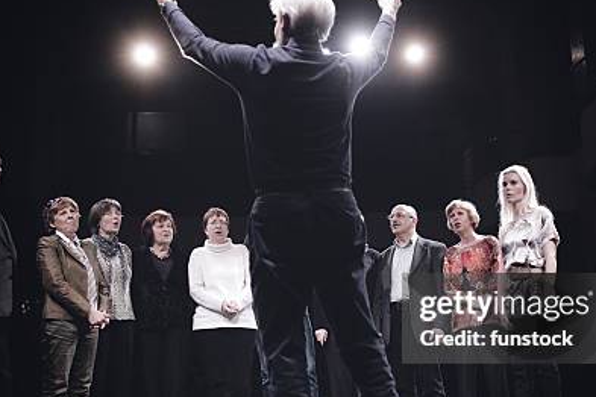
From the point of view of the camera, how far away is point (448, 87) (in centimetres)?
822

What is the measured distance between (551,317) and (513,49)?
15.9ft

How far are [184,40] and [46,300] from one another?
2249 millimetres

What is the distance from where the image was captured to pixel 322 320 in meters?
4.85

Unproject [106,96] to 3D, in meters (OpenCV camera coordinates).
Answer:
(-2.17, -1.16, 8.16)

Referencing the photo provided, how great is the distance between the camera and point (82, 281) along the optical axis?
4.11 meters

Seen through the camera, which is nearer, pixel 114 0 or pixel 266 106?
pixel 266 106

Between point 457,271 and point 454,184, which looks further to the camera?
point 454,184

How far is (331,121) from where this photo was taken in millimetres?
2344

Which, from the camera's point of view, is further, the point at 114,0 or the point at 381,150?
the point at 381,150

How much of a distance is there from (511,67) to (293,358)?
7.26 meters

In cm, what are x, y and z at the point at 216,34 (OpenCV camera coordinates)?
(-93, -187, 813)

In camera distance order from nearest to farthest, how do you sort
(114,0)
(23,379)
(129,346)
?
1. (129,346)
2. (23,379)
3. (114,0)

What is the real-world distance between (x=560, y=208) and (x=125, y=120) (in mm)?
5716

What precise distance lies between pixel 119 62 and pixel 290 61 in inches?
234

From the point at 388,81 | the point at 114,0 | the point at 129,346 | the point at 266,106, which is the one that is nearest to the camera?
the point at 266,106

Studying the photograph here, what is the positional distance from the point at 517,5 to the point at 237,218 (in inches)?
152

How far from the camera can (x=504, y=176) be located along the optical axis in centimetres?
411

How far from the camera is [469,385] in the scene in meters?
4.39

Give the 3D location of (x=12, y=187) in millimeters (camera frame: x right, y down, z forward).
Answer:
(-2268, -89, 5717)

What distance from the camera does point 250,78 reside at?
231 cm

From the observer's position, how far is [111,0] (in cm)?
667

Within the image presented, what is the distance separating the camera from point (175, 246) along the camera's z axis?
482cm
